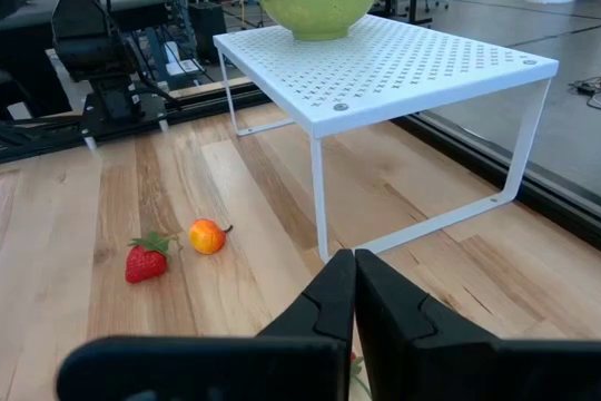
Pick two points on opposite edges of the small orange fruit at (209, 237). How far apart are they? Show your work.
Actual size ~ 3.3 cm
Edge pixels: (189, 231), (224, 242)
Apparent size = sqrt((224 - 189)**2 + (242 - 231)**2) = 37 px
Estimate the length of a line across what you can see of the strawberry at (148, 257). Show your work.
Actual size ~ 3.0 cm
Edge pixels: (129, 256), (166, 259)
Apparent size = sqrt((166 - 129)**2 + (259 - 256)**2) = 37 px
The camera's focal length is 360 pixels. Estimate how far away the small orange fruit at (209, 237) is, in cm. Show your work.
Depth = focal length * actual size / apparent size = 360 * 3.3 / 37 = 32.1 cm
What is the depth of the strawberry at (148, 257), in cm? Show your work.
Depth = focal length * actual size / apparent size = 360 * 3.0 / 37 = 29.2 cm
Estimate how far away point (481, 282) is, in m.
0.289
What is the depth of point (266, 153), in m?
0.488
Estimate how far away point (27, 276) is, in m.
0.325
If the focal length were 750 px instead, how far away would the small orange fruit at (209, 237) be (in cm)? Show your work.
Depth = focal length * actual size / apparent size = 750 * 3.3 / 37 = 66.9 cm
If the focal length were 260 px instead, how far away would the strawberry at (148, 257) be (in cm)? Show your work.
Depth = focal length * actual size / apparent size = 260 * 3.0 / 37 = 21.1 cm
